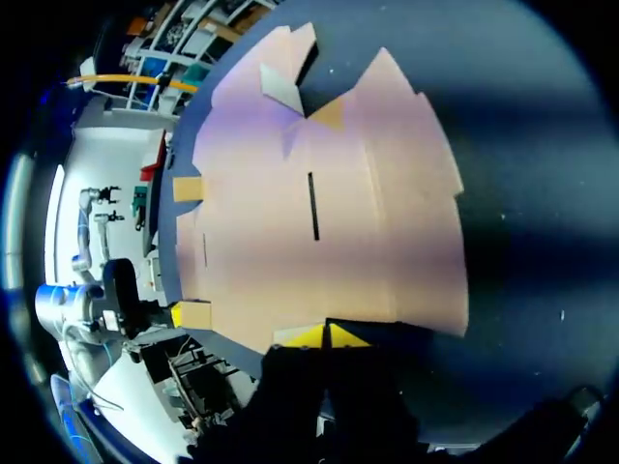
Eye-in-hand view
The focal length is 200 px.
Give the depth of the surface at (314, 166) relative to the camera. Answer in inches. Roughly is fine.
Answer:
about 5 in
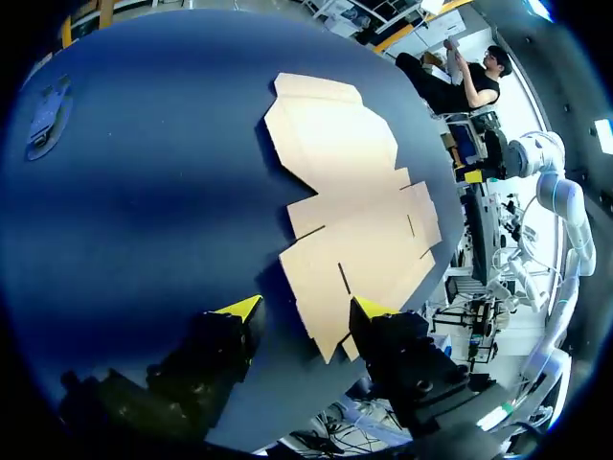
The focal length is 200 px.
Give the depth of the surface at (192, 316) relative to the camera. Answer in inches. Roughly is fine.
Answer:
about 6 in
